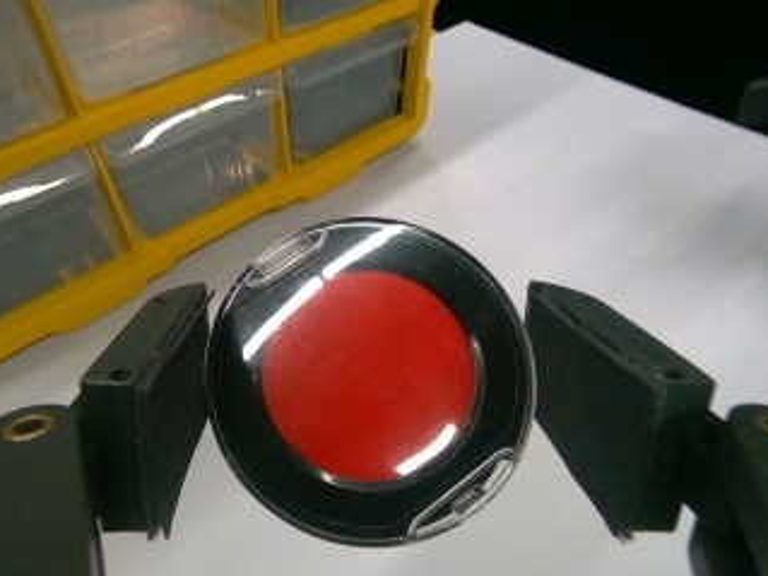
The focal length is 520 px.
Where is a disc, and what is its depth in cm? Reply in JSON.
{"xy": [367, 372], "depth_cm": 7.9}
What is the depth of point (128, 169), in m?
0.291
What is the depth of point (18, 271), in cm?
28.5
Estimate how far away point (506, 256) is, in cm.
35.2
